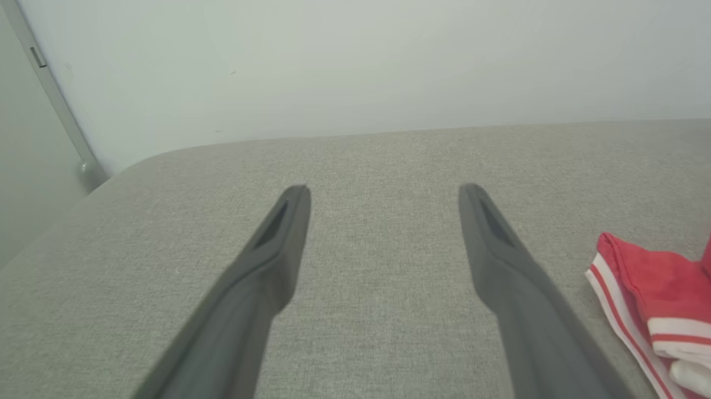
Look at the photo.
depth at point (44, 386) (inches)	9.7
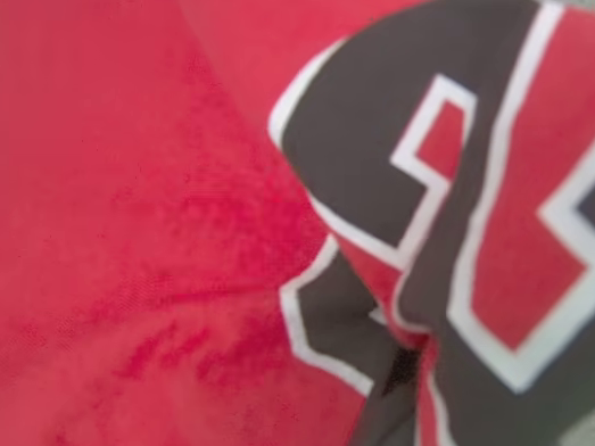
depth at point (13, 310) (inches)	5.4
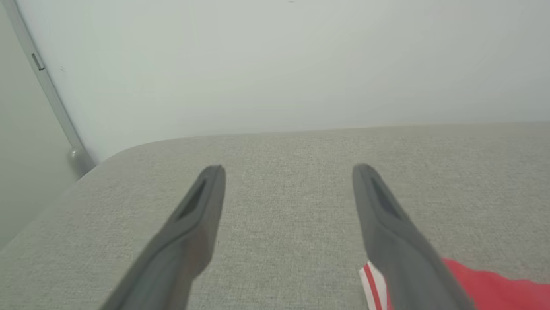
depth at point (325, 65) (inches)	24.4
